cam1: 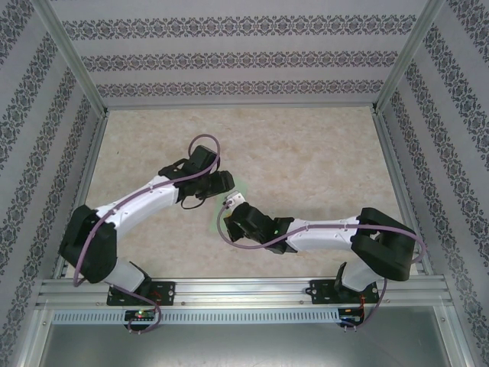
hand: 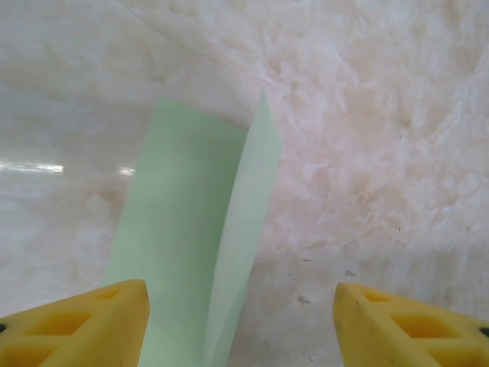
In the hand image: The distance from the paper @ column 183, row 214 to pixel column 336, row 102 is 153mm.
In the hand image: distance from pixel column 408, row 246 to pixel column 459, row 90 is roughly 176mm
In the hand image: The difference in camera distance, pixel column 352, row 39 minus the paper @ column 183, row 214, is 49mm.
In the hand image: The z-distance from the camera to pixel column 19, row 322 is 66mm.
